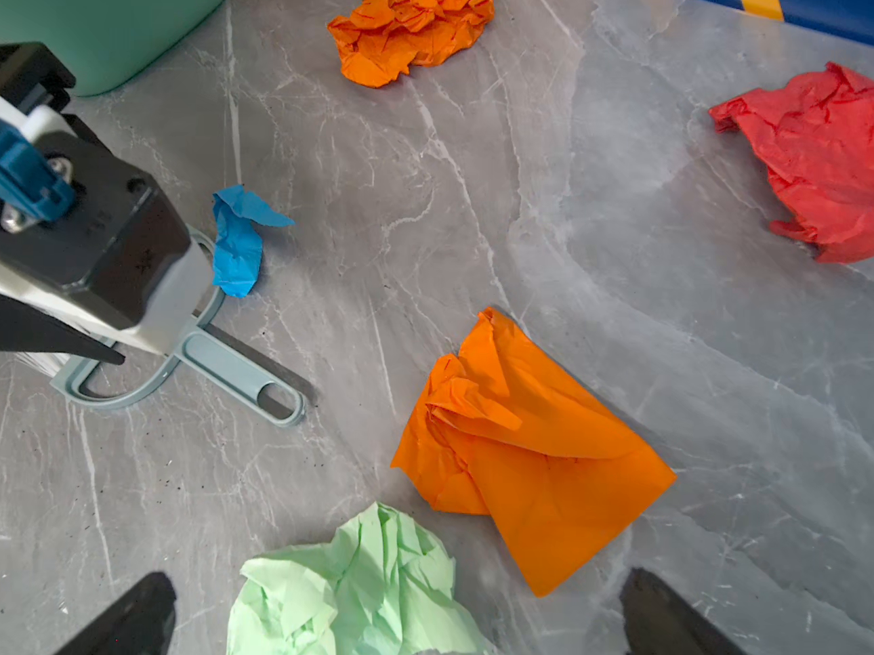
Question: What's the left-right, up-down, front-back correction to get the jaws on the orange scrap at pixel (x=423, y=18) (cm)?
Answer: right 2.3 cm, then up 12.7 cm, then forward 30.7 cm

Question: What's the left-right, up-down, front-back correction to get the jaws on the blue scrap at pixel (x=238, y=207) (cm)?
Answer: left 8.7 cm, then up 3.0 cm, then forward 20.3 cm

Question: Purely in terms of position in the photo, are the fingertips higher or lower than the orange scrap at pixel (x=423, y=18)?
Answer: lower

